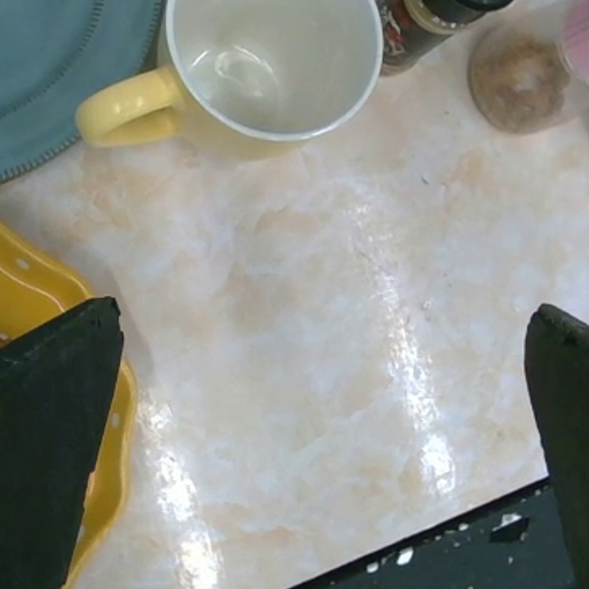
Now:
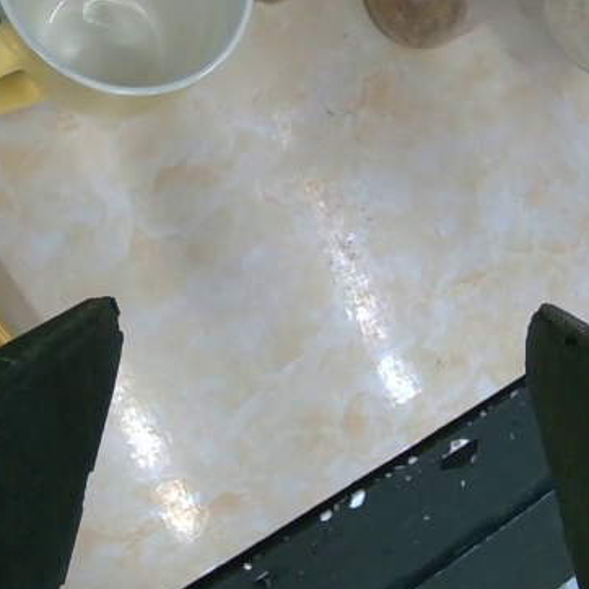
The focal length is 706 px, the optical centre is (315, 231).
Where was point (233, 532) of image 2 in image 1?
[282, 567]
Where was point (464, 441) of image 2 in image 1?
[516, 517]
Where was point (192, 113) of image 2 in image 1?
[300, 165]
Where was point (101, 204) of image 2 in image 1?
[208, 236]
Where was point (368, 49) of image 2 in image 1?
[467, 128]
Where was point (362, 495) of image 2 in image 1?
[409, 553]
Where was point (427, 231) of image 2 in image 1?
[502, 305]
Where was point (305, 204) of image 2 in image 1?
[391, 262]
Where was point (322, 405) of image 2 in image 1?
[383, 457]
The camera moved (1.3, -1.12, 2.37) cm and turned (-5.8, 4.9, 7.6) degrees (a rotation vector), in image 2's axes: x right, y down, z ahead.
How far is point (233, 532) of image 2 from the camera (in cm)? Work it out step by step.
Match in image 1: (282, 567)
Lens distortion: small
Corrected for the turn = (282, 567) rotated by (5.8, -4.9, -7.6) degrees = (263, 490)
Shift in y = 490 - 532 = -42 px
Pixels from centre = 490 - 231 = 259 px
Depth = (focal length · move down - pixels from centre · move ahead) / shift = (706 · (-1.12) - 259 · 2.37) / (-42) = (-790.72 - 613.83) / (-42) = -1404.55 / (-42) = 33.4 cm
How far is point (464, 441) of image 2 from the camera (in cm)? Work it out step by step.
Match in image 1: (516, 517)
Lens distortion: small
Corrected for the turn = (516, 517) rotated by (5.8, -4.9, -7.6) degrees = (476, 409)
Shift in y = 409 - 441 = -32 px
Pixels from centre = 409 - 231 = 178 px
Depth = (focal length · move down - pixels from centre · move ahead) / shift = (706 · (-1.12) - 178 · 2.37) / (-32) = (-790.72 - 421.86) / (-32) = -1212.58 / (-32) = 37.9 cm
